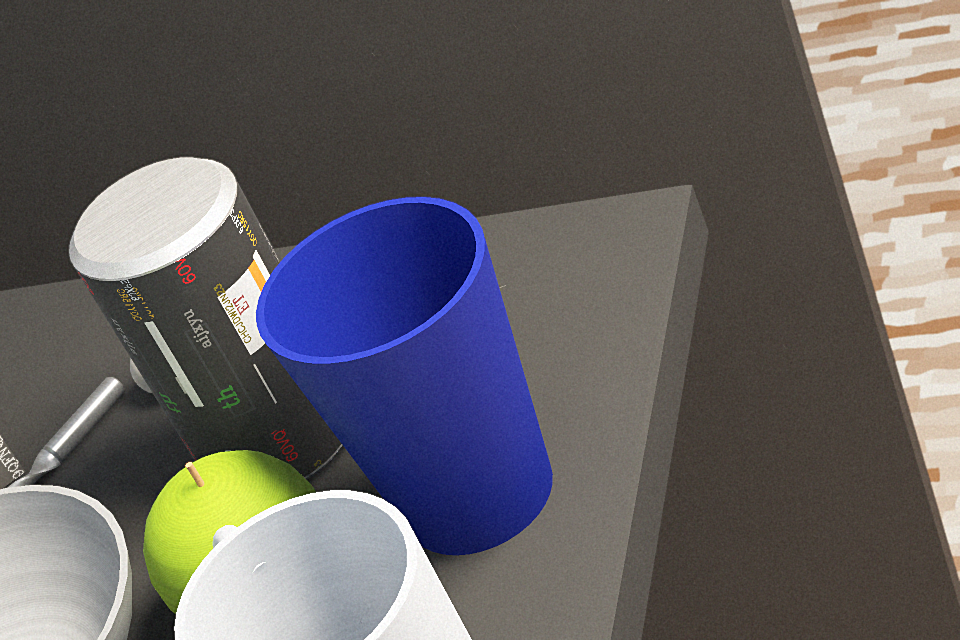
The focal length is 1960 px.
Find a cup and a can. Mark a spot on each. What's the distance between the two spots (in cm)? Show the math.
Cup: pixel (420, 387), depth ≈ 63.2 cm
Can: pixel (197, 309), depth ≈ 69.4 cm
Offset across the image ≈ 8.5 cm
Depth offset = 69.4 - 63.2 = 6.2 cm
Distance = √(offset across the image² + depth offset²) = √(8.5² + 6.2²) = 10.5 cm
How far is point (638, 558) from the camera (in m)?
0.683
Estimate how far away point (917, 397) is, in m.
1.643
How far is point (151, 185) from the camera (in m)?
0.715
